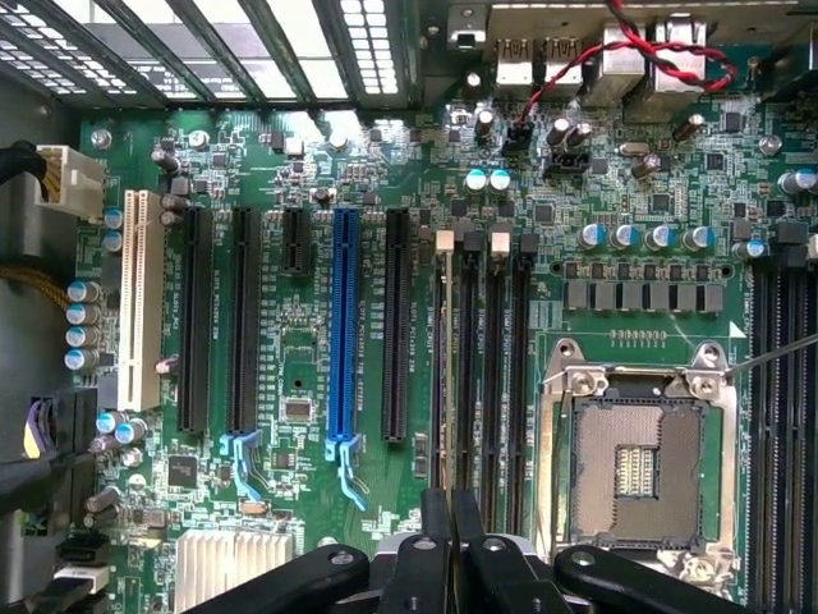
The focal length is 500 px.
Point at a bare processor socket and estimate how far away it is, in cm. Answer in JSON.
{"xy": [635, 453], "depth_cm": 19.6}
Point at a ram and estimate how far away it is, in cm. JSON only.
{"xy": [444, 385], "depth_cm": 20.0}
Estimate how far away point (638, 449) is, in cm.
19.6
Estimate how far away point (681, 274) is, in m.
0.197
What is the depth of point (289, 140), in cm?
20.6
